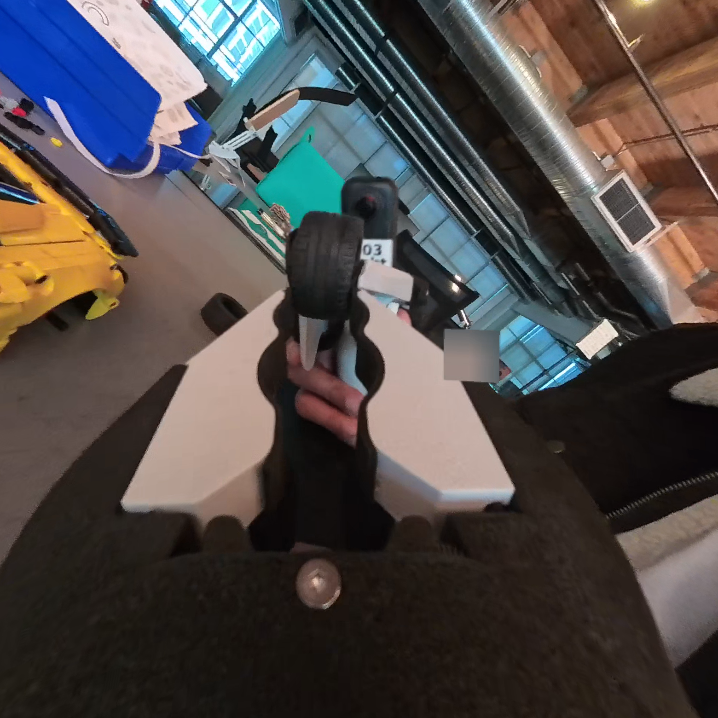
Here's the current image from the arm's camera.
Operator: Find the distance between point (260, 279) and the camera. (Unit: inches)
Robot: 22 in
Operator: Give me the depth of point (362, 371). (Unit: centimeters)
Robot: 11 cm
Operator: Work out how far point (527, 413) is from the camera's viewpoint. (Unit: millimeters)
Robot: 387 mm
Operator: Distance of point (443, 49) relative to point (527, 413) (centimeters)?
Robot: 561 cm
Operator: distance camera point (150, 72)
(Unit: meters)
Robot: 0.43 m
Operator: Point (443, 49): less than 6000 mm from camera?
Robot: yes
